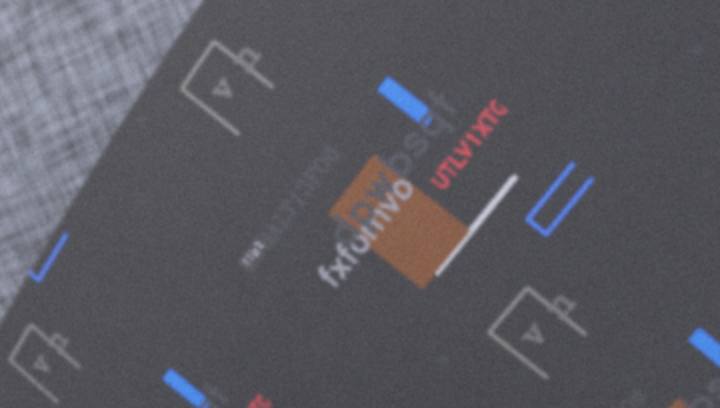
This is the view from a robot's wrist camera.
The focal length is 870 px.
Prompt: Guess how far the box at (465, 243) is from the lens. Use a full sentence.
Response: In camera coordinates, the box at (465, 243) has a depth of 16.6 cm.

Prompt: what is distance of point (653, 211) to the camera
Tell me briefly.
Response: The camera sees point (653, 211) at a depth of 15.8 cm.

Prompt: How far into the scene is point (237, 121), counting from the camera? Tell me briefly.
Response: The z-distance from the camera to point (237, 121) is 17.0 cm.

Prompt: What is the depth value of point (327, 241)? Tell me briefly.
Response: The depth of point (327, 241) is 17.1 cm.

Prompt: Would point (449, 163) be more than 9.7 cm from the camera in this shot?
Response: Yes

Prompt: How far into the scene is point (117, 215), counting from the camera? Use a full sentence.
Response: The distance between the camera and point (117, 215) comes out to 17.8 cm.

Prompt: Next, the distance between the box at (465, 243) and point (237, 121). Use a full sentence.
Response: Measured in 3D, the distance from the box at (465, 243) to point (237, 121) is 5.0 cm.

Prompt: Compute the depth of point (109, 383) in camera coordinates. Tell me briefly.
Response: Along the camera's viewing axis, point (109, 383) is 18.6 cm out.

